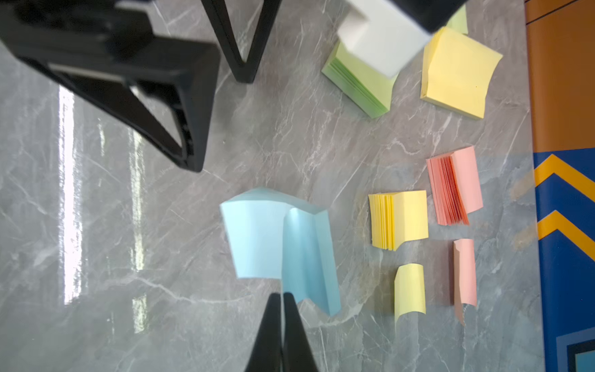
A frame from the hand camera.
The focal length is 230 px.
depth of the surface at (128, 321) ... 6.7 in
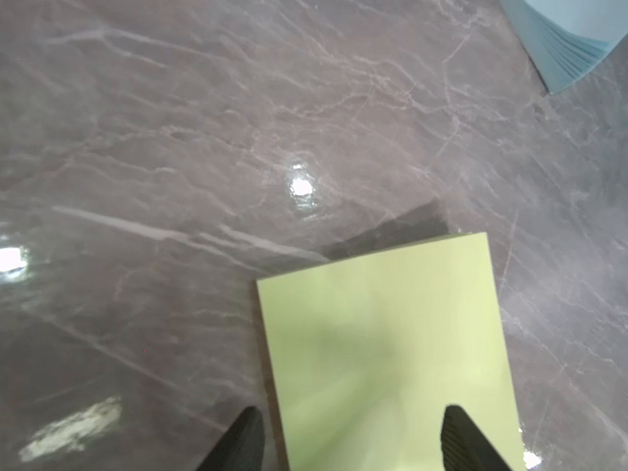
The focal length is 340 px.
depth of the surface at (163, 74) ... 4.1 in
